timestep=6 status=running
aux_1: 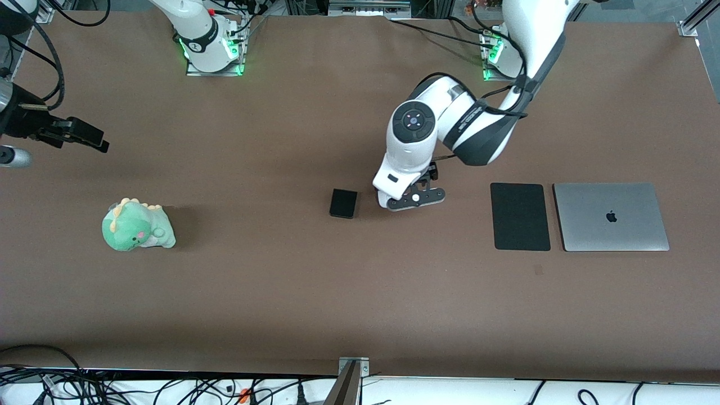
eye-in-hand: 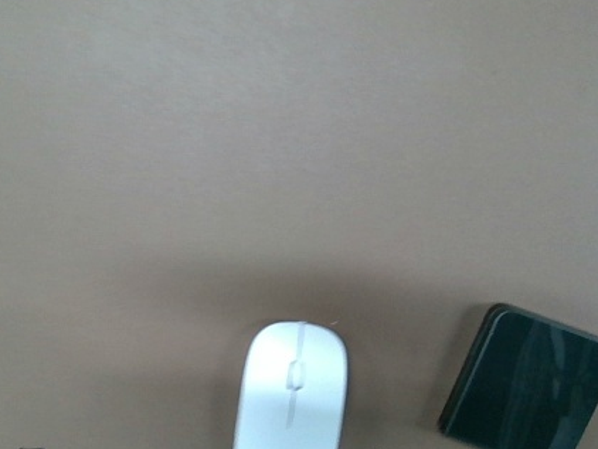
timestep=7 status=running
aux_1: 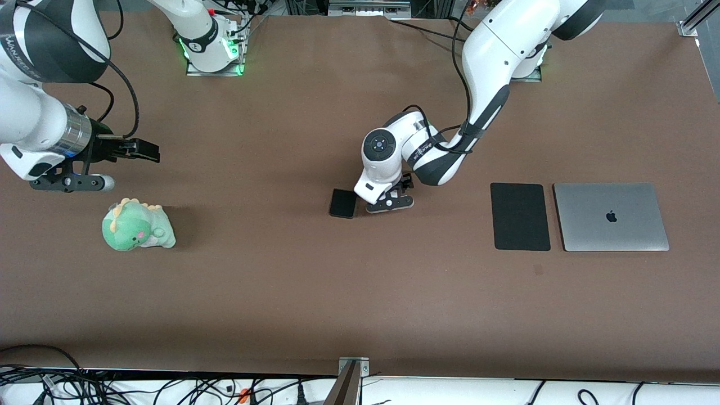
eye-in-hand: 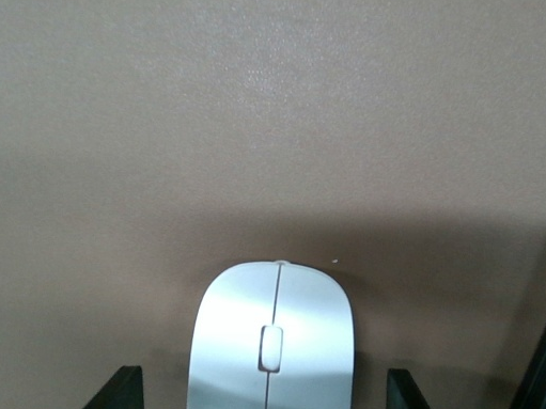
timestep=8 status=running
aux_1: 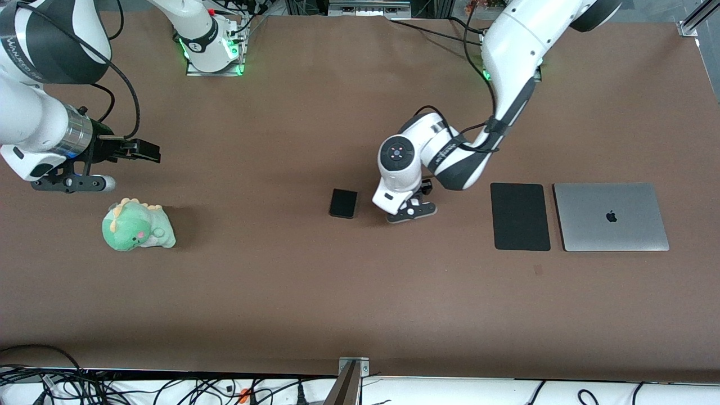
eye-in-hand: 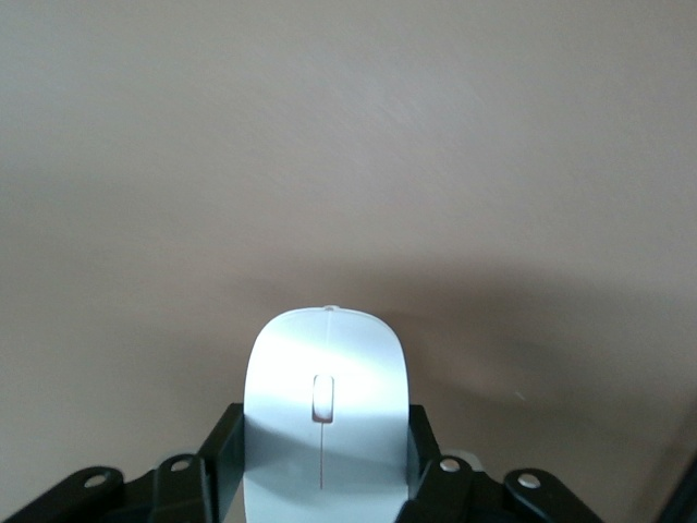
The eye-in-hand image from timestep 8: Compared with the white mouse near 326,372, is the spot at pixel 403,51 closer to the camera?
No
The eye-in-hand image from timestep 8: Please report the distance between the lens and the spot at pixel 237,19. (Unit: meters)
0.197 m
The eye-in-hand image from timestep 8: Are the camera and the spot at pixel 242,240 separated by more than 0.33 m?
No
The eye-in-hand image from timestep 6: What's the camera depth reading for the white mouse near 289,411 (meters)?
0.307 m
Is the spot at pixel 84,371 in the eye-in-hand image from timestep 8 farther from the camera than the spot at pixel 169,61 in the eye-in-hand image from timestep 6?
No
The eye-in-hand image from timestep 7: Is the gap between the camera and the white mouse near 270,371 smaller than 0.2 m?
Yes
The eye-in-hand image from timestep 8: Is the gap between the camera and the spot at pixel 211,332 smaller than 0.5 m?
Yes
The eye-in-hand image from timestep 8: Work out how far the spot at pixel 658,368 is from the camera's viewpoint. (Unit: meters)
0.191 m
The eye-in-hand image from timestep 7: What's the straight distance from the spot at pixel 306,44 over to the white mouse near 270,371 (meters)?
0.115 m
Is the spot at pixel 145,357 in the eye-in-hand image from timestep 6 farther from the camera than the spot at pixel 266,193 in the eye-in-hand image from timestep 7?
Yes
